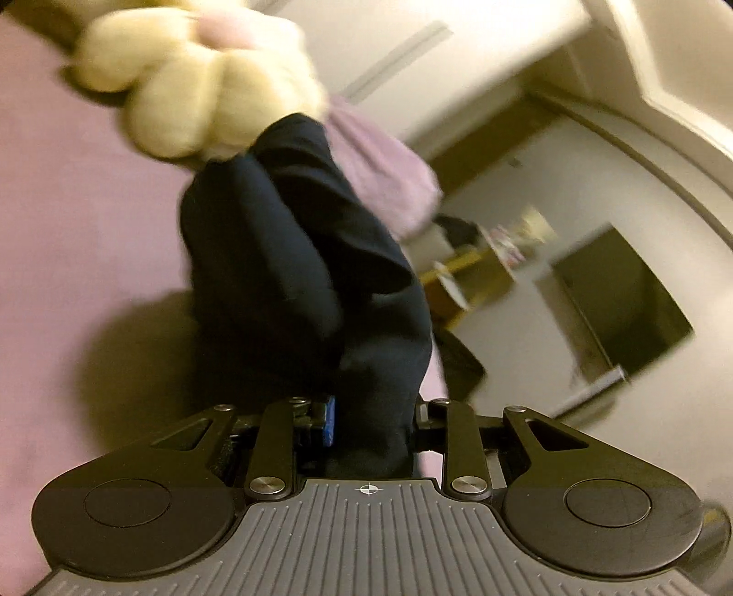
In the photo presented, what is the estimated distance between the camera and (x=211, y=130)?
451 millimetres

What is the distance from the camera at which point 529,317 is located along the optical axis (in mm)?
2058

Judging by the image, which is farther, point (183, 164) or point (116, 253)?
point (183, 164)

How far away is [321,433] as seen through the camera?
0.320 ft

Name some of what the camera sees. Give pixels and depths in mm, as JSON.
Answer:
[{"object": "dark screen", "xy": [626, 298], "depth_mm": 1544}, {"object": "small yellow side table", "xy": [471, 276], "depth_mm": 2486}, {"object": "white wardrobe", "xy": [413, 55], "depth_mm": 1655}]

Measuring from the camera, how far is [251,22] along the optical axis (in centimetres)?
43.2

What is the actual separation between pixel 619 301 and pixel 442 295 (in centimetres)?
120.9

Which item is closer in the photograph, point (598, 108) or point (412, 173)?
point (412, 173)

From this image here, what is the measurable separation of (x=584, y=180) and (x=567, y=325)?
1274 mm

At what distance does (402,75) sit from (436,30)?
1.264ft

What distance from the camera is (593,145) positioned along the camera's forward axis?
2248 mm

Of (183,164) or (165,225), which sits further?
(183,164)

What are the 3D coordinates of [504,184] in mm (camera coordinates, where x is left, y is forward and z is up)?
(-1246, 2768, 1088)

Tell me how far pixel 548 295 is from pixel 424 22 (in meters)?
1.914

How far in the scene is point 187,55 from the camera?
37.2 centimetres

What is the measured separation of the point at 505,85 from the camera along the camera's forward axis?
10.211 feet

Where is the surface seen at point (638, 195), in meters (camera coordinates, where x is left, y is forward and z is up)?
(-1.974, 1.792, 0.794)

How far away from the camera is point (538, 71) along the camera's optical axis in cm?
278.0
